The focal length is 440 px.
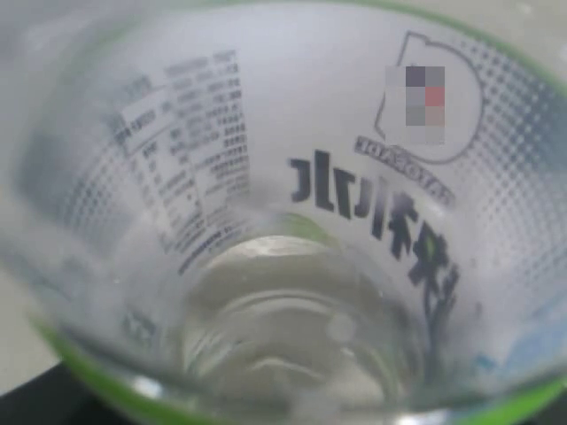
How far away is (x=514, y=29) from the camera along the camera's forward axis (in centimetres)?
33.2
